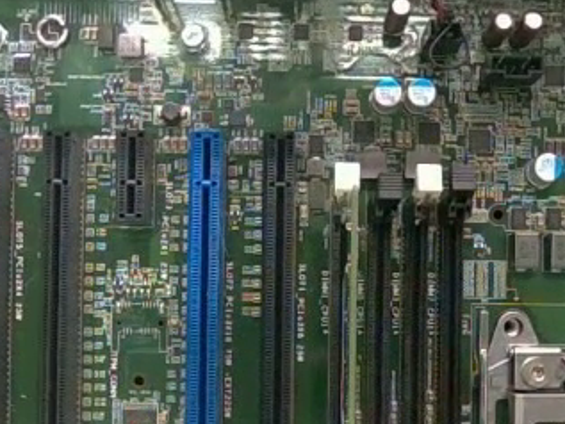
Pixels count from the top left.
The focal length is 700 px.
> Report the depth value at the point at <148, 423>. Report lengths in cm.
Somewhere near 19.7 cm.
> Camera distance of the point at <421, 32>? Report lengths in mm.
About 211 mm from the camera.
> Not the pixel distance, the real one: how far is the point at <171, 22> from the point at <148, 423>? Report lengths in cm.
Just about 11.6 cm.
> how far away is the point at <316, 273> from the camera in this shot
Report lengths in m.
I'd say 0.201 m.
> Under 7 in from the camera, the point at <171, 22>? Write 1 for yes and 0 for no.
0
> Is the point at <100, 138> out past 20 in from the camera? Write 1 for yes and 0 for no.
0
